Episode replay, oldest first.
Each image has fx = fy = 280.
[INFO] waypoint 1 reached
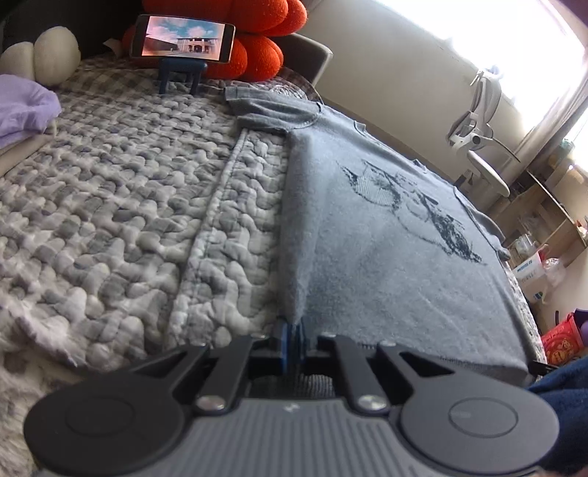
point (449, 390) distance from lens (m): 0.060
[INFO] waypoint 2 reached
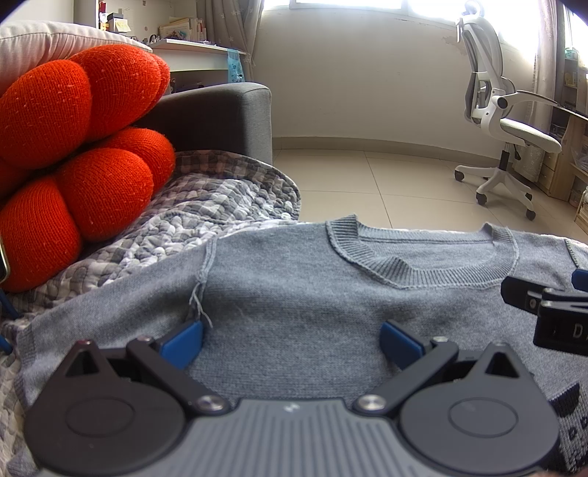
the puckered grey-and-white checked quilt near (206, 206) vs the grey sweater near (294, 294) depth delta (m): 0.151
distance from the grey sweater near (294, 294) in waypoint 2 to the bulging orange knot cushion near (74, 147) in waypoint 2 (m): 0.287
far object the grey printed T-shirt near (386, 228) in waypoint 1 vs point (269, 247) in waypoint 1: grey printed T-shirt near (386, 228) in waypoint 1
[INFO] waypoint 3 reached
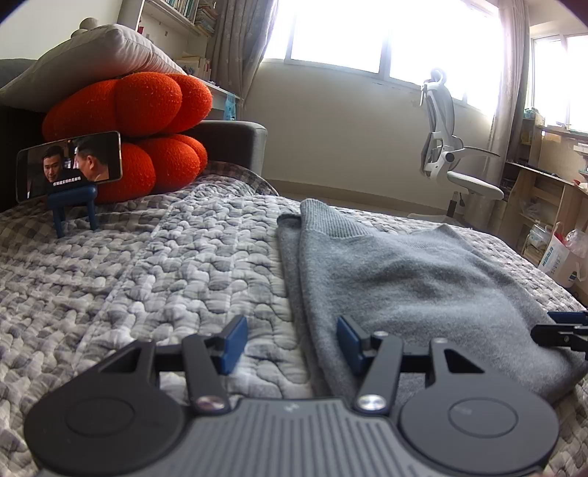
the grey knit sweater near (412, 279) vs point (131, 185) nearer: grey knit sweater near (412, 279)
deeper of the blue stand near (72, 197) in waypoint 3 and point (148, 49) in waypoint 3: point (148, 49) in waypoint 3
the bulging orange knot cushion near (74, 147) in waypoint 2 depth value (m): 0.213
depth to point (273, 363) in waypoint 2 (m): 0.129
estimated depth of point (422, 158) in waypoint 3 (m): 1.522
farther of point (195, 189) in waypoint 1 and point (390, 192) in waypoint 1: point (390, 192) in waypoint 1
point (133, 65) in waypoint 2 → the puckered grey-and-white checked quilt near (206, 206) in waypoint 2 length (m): 0.195
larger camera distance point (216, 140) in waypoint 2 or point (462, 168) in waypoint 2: point (462, 168) in waypoint 2
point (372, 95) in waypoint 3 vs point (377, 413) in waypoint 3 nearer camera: point (377, 413) in waypoint 3
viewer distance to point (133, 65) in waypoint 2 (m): 0.205
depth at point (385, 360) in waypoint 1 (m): 0.083
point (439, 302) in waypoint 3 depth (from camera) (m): 0.176
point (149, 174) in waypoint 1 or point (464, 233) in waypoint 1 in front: point (149, 174) in waypoint 1
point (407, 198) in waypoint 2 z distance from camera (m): 1.200
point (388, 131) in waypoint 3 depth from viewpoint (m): 1.916
